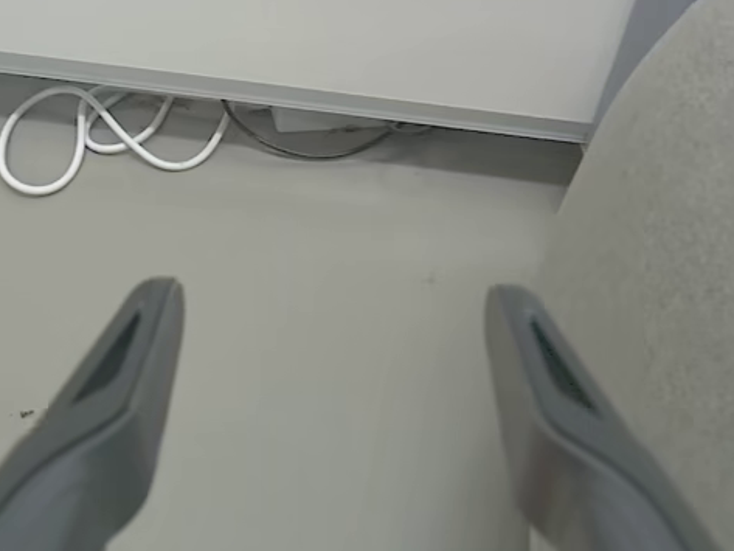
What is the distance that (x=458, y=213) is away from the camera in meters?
0.673

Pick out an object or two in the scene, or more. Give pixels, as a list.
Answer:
- coiled white cable [98,140]

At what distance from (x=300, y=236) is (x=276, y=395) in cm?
16.1

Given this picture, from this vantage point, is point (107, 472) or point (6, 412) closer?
point (107, 472)

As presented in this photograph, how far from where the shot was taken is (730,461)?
0.184 m

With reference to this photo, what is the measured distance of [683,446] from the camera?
206 millimetres

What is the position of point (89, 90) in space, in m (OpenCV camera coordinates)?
(-0.267, -0.177, 0.718)

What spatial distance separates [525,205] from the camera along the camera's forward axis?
69.2 cm

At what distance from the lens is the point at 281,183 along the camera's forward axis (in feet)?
2.213

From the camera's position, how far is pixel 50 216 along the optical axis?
61.2 cm

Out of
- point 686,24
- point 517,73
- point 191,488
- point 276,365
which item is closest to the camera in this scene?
point 686,24

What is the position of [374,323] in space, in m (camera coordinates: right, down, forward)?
(0.005, 0.036, 0.571)

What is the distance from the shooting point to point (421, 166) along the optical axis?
0.717m

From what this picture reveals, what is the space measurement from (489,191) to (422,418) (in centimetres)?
26.3

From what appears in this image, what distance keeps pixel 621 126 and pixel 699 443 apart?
0.168 metres

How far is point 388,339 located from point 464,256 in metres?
0.115

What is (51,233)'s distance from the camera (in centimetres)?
59.9

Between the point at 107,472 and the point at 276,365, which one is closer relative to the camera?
the point at 107,472
